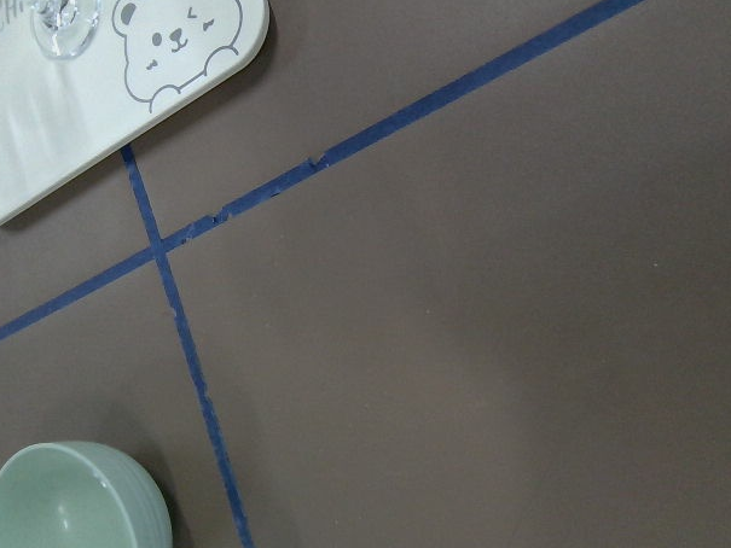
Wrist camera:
Query: I'm trying to tell which is farther from the camera, pixel (346,398) or pixel (621,31).
Result: pixel (346,398)
Query: Please tell me whether pixel (444,176) or pixel (226,109) is farther from the camera.
Result: pixel (226,109)
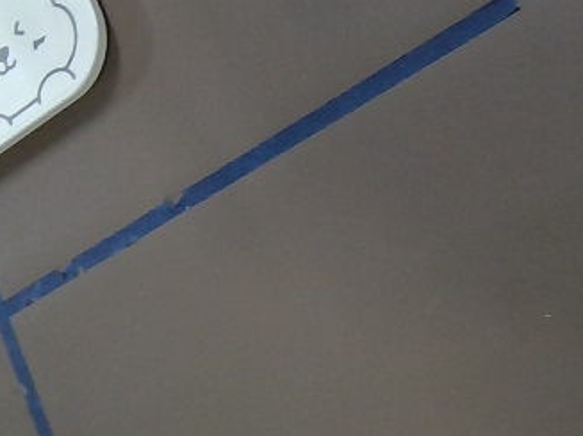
Query: I'm trying to tell which is farther from the camera, pixel (40,102) or pixel (582,207).
Result: pixel (40,102)
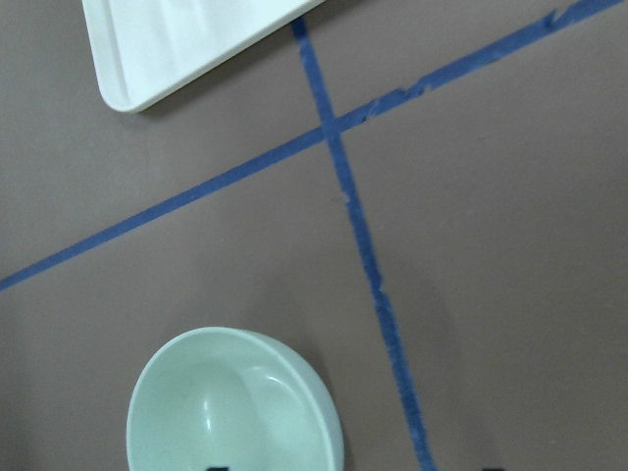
Query: I'm trying to tell which is farther from the camera, pixel (537,415) or pixel (31,239).
Result: pixel (31,239)
